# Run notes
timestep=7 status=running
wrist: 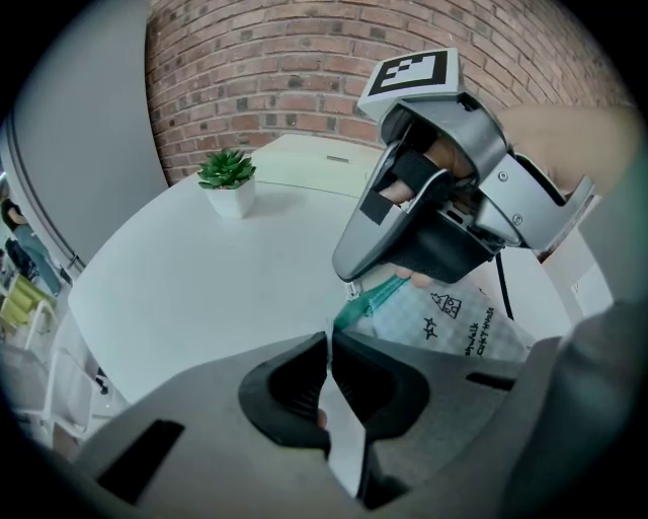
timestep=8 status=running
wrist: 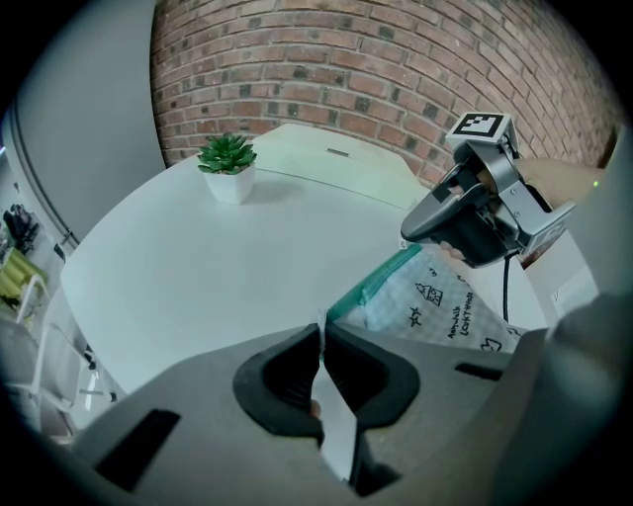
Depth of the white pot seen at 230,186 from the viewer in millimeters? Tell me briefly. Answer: The camera is 157 mm from the white pot seen at 230,186.
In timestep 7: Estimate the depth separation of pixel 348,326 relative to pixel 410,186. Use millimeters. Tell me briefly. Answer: 43 mm farther.
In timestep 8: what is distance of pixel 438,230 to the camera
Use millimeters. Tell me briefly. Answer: Roughly 145 mm.
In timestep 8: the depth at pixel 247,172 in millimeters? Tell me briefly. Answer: It's about 168 mm away.
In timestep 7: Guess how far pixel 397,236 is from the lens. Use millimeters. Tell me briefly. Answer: Roughly 89 mm from the viewpoint.
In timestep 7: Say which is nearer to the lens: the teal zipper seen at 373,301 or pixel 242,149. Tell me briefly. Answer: The teal zipper seen at 373,301 is in front.
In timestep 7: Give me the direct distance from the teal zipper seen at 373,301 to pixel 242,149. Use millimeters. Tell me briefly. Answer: I get 612 mm.
